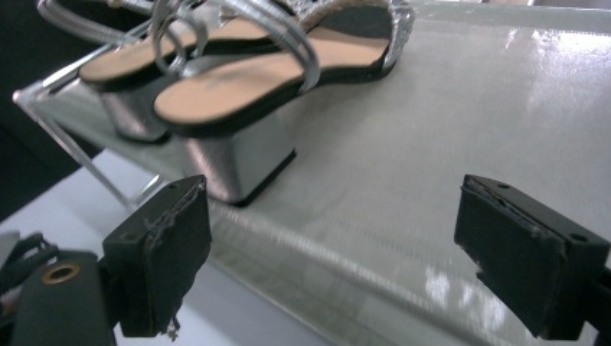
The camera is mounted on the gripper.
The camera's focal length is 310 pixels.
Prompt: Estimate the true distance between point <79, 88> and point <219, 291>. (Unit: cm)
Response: 24.7 cm

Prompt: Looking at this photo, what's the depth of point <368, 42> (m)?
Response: 0.251 m

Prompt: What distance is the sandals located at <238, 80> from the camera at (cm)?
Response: 17.0 cm

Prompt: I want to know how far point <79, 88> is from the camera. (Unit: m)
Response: 0.299 m

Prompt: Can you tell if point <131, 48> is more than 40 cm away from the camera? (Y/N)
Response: N

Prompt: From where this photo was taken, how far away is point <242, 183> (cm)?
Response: 16.0 cm

